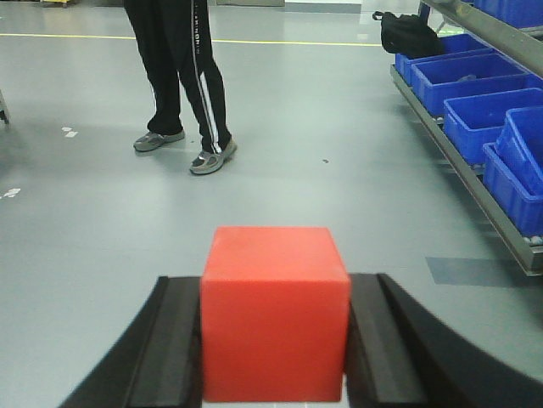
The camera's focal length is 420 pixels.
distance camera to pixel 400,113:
256.4 centimetres
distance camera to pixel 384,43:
236.3 centimetres
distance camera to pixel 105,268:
143.7 centimetres
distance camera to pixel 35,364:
113.9 centimetres
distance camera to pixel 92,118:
240.4 centimetres
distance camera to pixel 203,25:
170.5 centimetres
